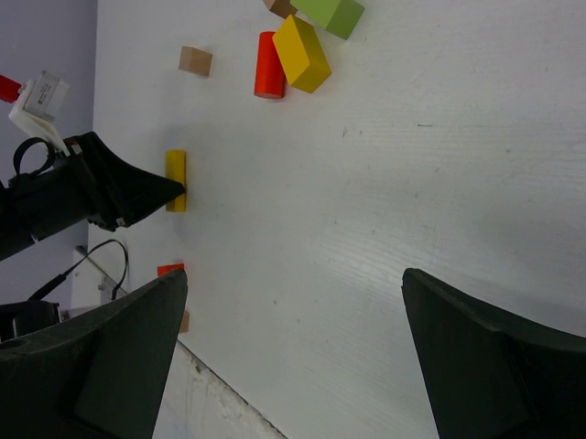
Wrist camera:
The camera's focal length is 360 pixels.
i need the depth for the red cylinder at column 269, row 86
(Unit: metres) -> The red cylinder at column 269, row 86 sits about 0.295 m away.
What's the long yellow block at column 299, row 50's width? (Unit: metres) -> roughly 0.033 m
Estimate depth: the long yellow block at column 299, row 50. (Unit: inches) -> I'd estimate 10.3 in.
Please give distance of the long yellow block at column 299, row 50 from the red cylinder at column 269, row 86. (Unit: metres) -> Around 0.044 m, point to point.
